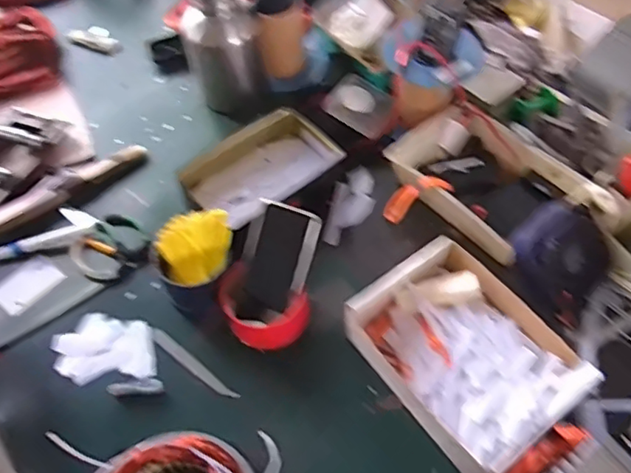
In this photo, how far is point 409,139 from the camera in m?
0.89

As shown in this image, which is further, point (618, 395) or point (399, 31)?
point (399, 31)

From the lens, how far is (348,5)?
3.329 feet

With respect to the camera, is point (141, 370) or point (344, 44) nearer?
point (141, 370)

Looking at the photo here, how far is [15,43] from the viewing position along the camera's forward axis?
3.577 feet

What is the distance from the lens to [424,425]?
2.128 feet

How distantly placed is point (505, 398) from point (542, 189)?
32.6 cm

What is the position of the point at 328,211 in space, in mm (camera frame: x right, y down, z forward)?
(22, -41, 906)

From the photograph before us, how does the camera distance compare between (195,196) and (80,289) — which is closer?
(80,289)

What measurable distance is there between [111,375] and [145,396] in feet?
0.18

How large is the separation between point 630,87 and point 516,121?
17.4cm

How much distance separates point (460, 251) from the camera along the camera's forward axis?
29.75 inches

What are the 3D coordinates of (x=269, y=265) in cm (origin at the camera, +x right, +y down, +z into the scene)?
(-5.7, 3.6, 75.6)

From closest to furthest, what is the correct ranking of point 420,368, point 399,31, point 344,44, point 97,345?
point 420,368 < point 97,345 < point 399,31 < point 344,44

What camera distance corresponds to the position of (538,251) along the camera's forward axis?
2.428 ft

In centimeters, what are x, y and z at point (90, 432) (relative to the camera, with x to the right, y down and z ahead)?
(-26.3, 23.0, 71.5)

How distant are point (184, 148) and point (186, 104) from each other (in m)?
0.08

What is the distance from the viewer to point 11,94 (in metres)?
1.04

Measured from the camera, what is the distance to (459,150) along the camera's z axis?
35.70 inches

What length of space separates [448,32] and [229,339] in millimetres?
516

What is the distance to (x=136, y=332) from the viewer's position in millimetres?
791

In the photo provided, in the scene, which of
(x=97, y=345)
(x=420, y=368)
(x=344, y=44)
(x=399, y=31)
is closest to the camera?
(x=420, y=368)

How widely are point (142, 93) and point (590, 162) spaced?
0.77 meters
